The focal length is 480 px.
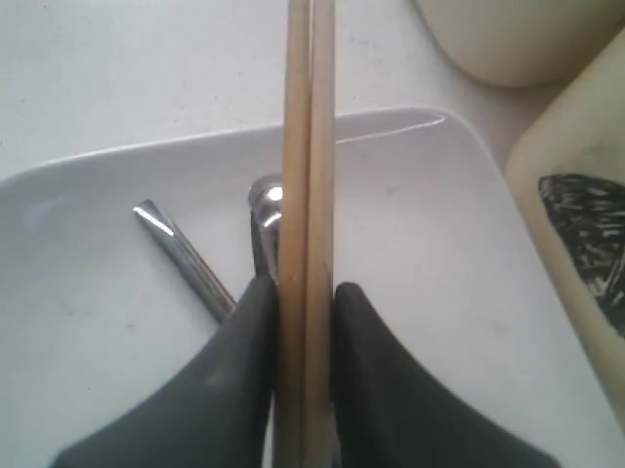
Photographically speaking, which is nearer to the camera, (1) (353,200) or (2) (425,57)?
(1) (353,200)

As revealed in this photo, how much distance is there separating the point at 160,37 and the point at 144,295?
152 millimetres

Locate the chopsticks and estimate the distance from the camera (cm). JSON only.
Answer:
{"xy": [308, 146], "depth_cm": 12.1}

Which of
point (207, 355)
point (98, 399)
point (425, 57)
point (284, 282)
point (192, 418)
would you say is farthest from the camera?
point (425, 57)

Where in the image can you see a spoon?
[266,209]

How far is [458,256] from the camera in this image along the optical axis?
0.23 m

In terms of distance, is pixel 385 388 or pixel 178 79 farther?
pixel 178 79

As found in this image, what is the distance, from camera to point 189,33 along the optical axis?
27.6cm

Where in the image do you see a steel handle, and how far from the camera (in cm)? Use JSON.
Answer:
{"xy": [187, 257], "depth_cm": 20.2}

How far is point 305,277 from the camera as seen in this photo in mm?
112

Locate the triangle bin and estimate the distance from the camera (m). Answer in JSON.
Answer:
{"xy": [576, 146], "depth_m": 0.195}

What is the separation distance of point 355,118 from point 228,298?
11.1cm

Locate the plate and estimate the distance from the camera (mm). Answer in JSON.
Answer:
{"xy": [420, 224], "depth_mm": 232}

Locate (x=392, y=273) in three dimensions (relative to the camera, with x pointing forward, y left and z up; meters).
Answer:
(0.218, -0.036, -0.027)

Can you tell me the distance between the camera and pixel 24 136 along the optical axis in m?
0.24

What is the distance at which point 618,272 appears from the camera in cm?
18.8

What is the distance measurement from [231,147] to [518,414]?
169mm

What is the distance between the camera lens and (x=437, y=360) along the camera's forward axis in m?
0.20

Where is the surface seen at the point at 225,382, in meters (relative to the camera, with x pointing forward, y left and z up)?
(0.081, 0.014, -0.028)

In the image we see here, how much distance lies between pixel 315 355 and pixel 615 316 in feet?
0.49

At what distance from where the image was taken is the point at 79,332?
0.19 m

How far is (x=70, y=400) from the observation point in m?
0.18
